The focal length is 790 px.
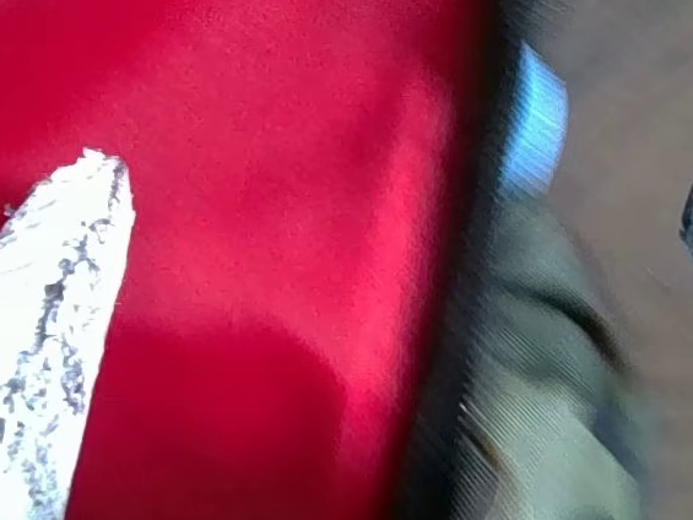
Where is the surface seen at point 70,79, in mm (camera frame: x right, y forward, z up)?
(-60, 170, 39)

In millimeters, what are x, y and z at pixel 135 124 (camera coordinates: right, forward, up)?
(-45, 167, 29)

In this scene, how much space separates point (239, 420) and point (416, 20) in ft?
0.291

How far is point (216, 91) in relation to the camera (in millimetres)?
168

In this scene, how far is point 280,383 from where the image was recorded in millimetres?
151

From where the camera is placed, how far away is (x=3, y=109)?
0.557 ft

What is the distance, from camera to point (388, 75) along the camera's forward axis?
164 mm

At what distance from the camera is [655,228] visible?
0.191m

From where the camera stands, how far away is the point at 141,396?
0.154 meters

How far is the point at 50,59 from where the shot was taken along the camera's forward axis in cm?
17.0

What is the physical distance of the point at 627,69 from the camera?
6.60 inches

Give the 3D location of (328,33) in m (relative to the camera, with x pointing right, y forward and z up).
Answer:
(-0.004, 0.168, 0.048)

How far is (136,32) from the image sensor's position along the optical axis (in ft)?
0.558
